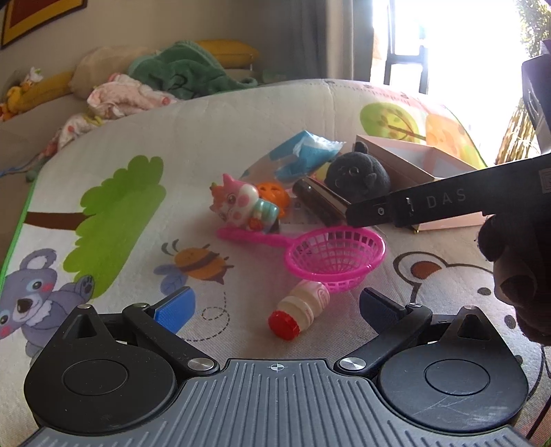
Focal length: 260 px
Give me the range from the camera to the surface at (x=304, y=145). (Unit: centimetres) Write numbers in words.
Twenty-eight centimetres
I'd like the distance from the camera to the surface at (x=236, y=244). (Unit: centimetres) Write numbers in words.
Twenty-five centimetres
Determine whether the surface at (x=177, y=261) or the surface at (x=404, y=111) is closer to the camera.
The surface at (x=177, y=261)
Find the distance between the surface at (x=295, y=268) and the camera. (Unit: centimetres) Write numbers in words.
Eighteen centimetres
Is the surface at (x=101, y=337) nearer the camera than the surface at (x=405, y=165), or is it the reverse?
The surface at (x=101, y=337)
